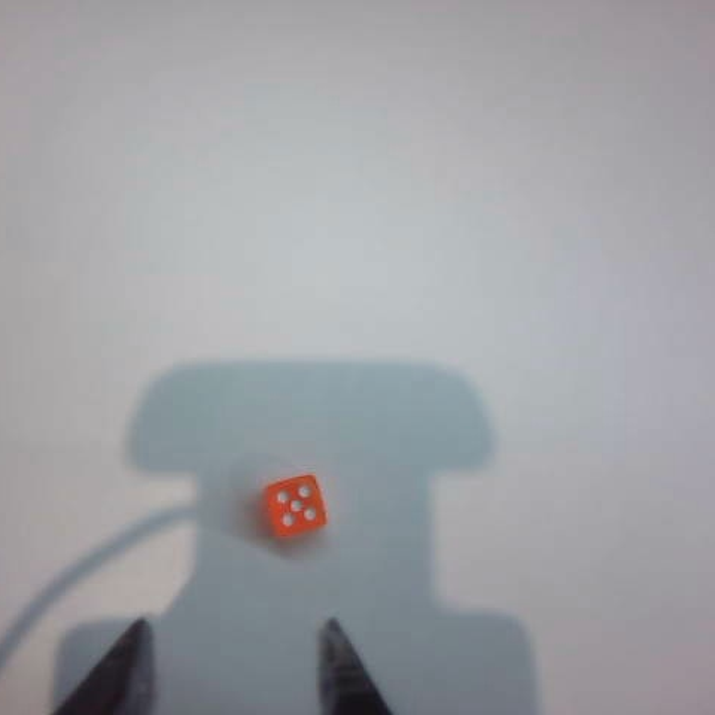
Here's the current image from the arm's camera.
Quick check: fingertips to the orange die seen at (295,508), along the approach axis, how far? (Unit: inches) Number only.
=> 1.8
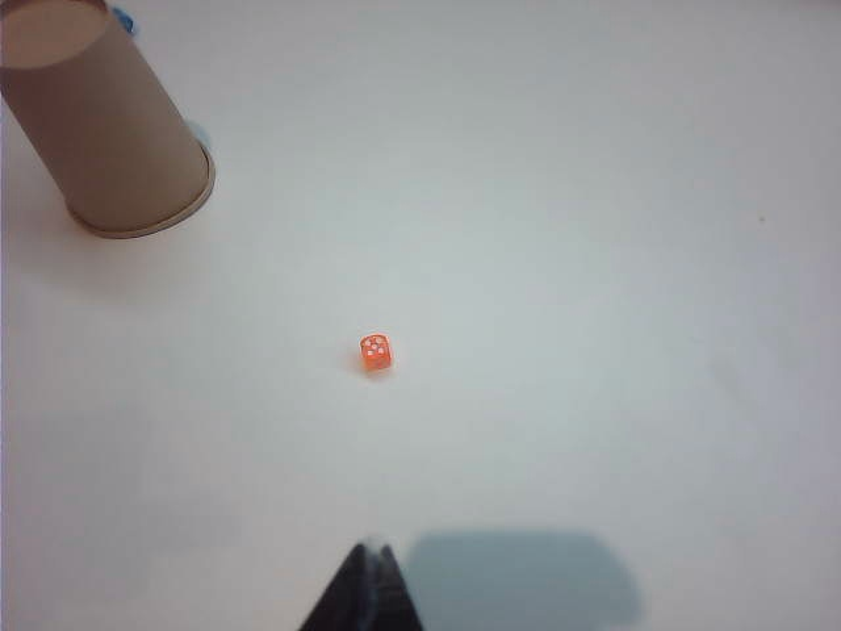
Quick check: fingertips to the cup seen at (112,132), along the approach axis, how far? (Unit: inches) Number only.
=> 7.7
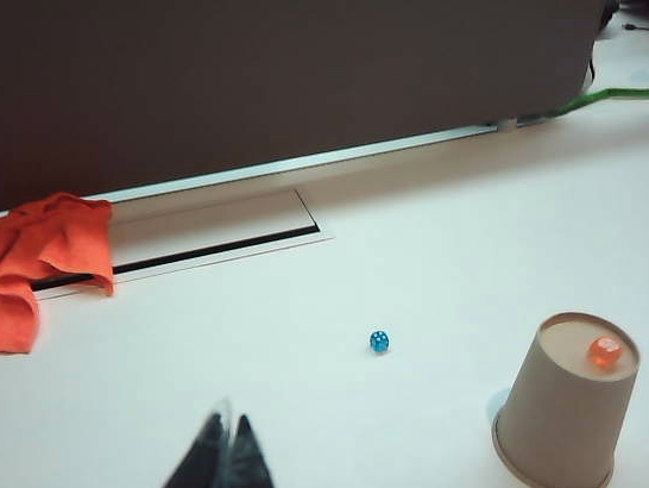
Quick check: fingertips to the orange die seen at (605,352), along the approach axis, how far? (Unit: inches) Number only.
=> 6.4
